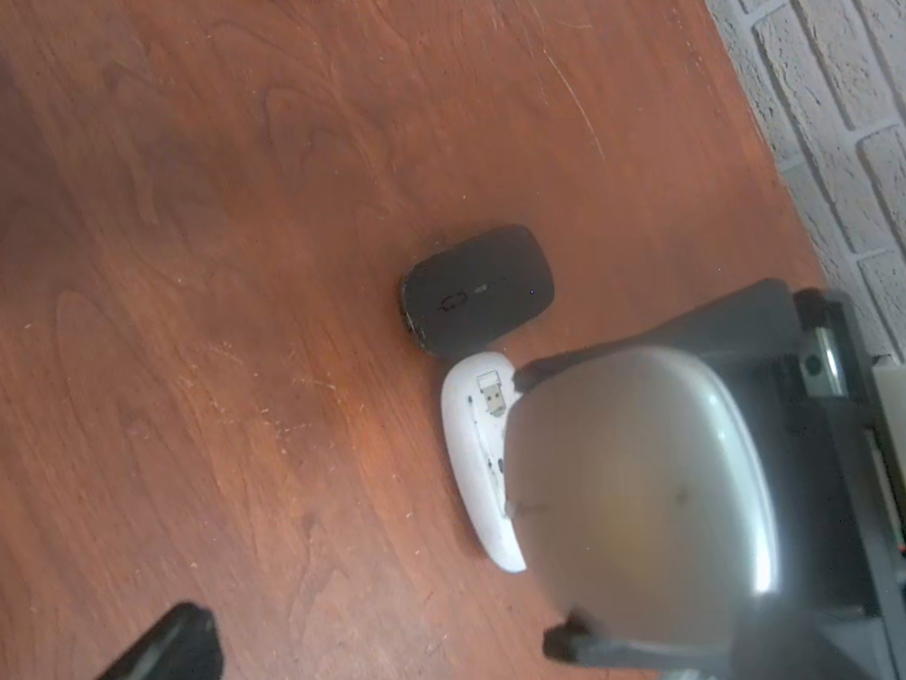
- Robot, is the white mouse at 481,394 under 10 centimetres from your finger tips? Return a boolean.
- false
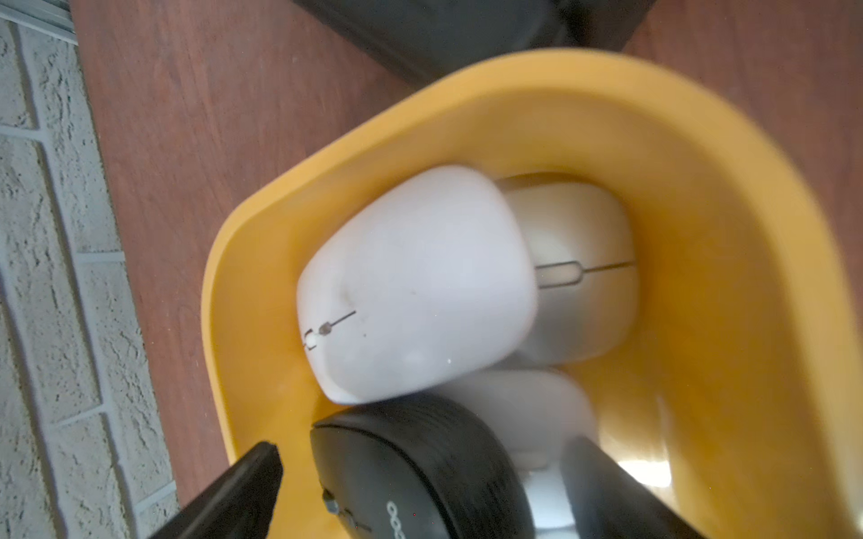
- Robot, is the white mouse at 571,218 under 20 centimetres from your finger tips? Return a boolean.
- true
